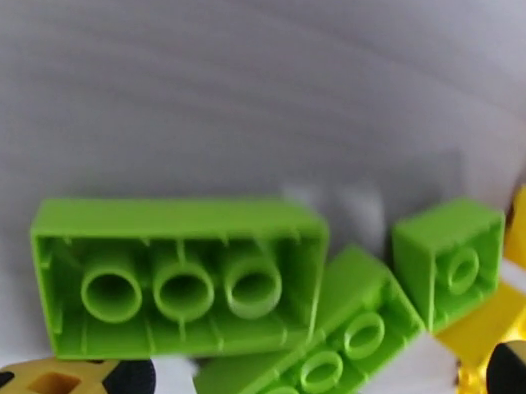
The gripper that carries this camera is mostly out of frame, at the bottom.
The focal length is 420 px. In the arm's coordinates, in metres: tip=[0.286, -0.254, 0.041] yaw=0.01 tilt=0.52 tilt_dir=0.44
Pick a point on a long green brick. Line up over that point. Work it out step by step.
Long green brick: pixel (315, 359)
Where the gripper would land: (293, 360)
Error right in the image ≈ 0.008 m
Error up in the image ≈ -0.004 m
Image right, in the arm's axes = (cos(yaw), sin(yaw)) = (cos(0.01), sin(0.01)) = (1.000, 0.010)
Image up, in the arm's axes = (-sin(yaw), cos(yaw)) = (-0.010, 1.000)
Move = error right × image right + error up × image up = 0.008 × (1.000, 0.010) + (-0.004) × (-0.010, 1.000) = (0.008, -0.004) m
Target = tip + move = (0.286, -0.254) + (0.008, -0.004) = (0.294, -0.258) m
Distance to move = √(0.008² + (-0.004)²) = 0.009 m
Lined up already (within 0.02 m)? 0.009 < 0.02, so yes
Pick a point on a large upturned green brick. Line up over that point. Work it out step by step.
Large upturned green brick: pixel (178, 288)
Where the gripper would land: (293, 360)
Error right in the image ≈ -0.025 m
Error up in the image ≈ 0.024 m
Image right, in the arm's axes = (cos(yaw), sin(yaw)) = (cos(0.01), sin(0.01)) = (1.000, 0.010)
Image up, in the arm's axes = (-sin(yaw), cos(yaw)) = (-0.010, 1.000)
Move = error right × image right + error up × image up = -0.025 × (1.000, 0.010) + 0.024 × (-0.010, 1.000) = (-0.025, 0.024) m
Target = tip + move = (0.286, -0.254) + (-0.025, 0.024) = (0.261, -0.230) m
Distance to move = √((-0.025)² + 0.024²) = 0.035 m
Lined up already (within 0.02 m)? 0.035 ≥ 0.02, so no
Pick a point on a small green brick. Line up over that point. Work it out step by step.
Small green brick: pixel (449, 259)
Where the gripper would land: (293, 360)
Error right in the image ≈ 0.053 m
Error up in the image ≈ 0.015 m
Image right, in the arm's axes = (cos(yaw), sin(yaw)) = (cos(0.01), sin(0.01)) = (1.000, 0.010)
Image up, in the arm's axes = (-sin(yaw), cos(yaw)) = (-0.010, 1.000)
Move = error right × image right + error up × image up = 0.053 × (1.000, 0.010) + 0.015 × (-0.010, 1.000) = (0.053, 0.016) m
Target = tip + move = (0.286, -0.254) + (0.053, 0.016) = (0.339, -0.238) m
Distance to move = √(0.053² + 0.016²) = 0.055 m
Lined up already (within 0.02 m)? 0.055 ≥ 0.02, so no
